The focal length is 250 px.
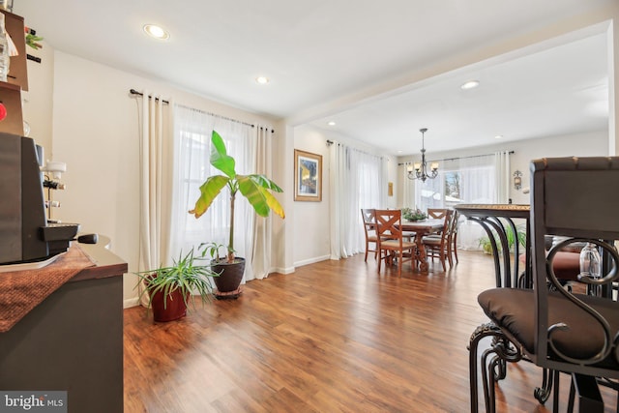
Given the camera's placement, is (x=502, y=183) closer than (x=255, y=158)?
No

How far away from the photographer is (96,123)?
235cm

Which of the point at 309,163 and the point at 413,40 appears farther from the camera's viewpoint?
the point at 309,163

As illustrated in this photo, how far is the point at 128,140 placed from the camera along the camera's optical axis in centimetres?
253

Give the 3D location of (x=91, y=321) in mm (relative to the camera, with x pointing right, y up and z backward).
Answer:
(-585, -308, -666)

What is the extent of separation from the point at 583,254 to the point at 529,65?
209 centimetres

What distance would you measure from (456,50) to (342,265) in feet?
10.8

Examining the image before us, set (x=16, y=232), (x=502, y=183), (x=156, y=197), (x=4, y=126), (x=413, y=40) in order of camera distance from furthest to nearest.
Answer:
(x=502, y=183), (x=156, y=197), (x=413, y=40), (x=4, y=126), (x=16, y=232)

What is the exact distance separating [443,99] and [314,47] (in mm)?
2062

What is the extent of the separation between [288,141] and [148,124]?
6.11 feet

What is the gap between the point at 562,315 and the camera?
755mm

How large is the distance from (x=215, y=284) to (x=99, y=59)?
8.20 ft

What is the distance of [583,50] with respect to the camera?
220cm

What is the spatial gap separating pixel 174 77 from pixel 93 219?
163 centimetres

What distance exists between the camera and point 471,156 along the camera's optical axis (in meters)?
5.95

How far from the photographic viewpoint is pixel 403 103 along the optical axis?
341cm

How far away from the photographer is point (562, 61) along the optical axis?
7.84 ft

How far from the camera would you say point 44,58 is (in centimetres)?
204

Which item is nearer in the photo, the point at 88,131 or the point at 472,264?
the point at 88,131

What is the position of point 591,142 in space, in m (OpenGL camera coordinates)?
(5.20, 1.18, -4.58)

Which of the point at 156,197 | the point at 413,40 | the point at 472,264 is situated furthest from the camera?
the point at 472,264

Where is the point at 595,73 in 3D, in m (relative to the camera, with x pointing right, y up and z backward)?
(2.95, 1.38, -2.57)

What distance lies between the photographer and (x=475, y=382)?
96cm
